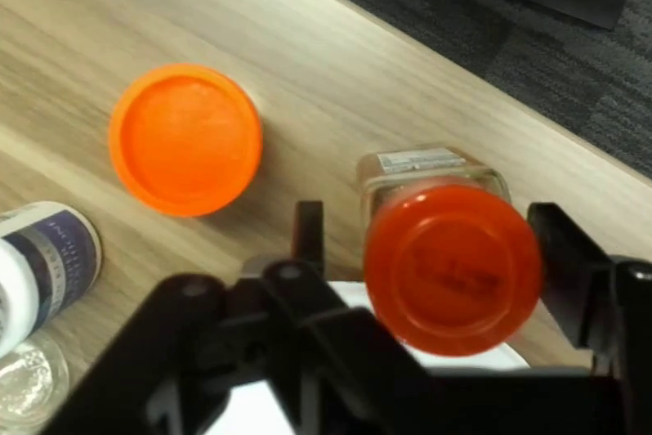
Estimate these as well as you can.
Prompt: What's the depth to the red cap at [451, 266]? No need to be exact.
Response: 14 centimeters.

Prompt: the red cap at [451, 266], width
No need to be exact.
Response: 4 centimeters.

